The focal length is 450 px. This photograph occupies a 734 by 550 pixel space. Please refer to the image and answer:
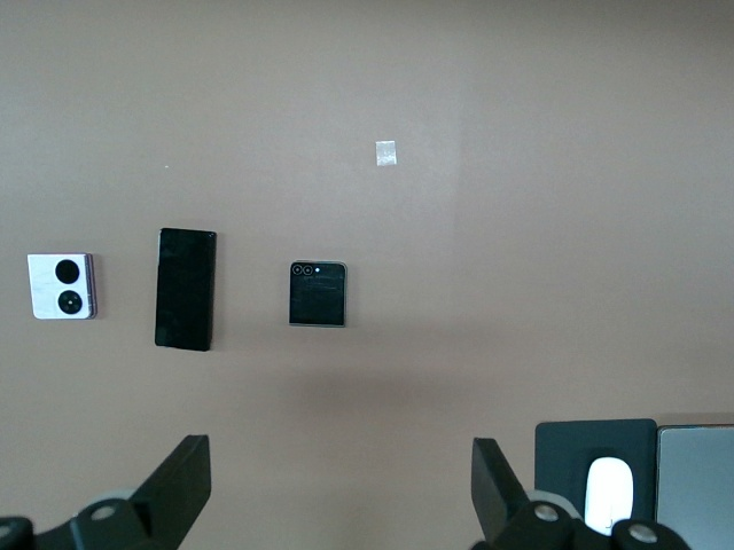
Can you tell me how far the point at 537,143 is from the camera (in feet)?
1.80

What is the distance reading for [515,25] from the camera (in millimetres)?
532

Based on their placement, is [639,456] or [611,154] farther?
[639,456]

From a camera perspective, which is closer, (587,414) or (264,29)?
(264,29)

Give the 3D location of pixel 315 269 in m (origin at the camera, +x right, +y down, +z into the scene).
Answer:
(-0.070, -0.013, 0.571)

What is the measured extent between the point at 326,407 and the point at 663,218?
0.50m

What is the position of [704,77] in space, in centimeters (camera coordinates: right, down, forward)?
(40.5, -24.6, 53.5)

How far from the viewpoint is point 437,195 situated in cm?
56.0

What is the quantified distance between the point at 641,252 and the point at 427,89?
341 mm

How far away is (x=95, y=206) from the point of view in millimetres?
571

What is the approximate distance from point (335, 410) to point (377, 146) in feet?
1.15

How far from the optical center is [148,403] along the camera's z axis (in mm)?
598

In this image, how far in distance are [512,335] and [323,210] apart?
0.958 ft

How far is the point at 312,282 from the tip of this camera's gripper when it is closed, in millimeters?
419

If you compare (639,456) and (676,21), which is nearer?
(676,21)

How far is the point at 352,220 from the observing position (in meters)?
0.57

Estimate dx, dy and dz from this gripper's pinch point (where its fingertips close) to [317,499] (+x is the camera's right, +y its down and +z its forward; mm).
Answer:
(-63, 239, 443)

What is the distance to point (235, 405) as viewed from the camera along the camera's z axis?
1.954 ft

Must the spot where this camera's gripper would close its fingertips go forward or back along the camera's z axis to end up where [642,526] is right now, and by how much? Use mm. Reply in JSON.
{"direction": "back", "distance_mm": 68}

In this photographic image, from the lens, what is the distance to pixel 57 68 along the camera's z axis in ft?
1.80

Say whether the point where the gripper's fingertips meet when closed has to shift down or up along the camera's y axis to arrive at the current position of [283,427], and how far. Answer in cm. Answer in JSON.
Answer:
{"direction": "down", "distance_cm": 13.7}

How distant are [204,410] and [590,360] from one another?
0.52 m

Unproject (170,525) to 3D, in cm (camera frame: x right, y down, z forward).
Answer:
(-5.5, 6.8, 12.2)

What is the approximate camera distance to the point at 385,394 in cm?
59.0

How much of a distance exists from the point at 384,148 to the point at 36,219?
0.46 meters
